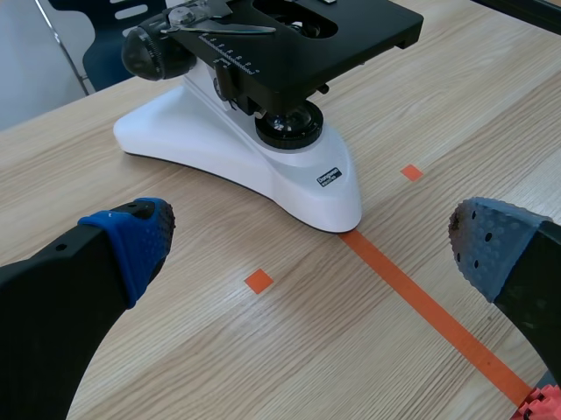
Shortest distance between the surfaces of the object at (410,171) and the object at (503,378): 9.8 centimeters
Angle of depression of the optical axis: 54 degrees
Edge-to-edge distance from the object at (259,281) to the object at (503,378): 8.2 centimeters
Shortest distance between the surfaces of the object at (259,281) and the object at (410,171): 19.6 centimeters
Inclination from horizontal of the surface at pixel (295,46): 0 degrees
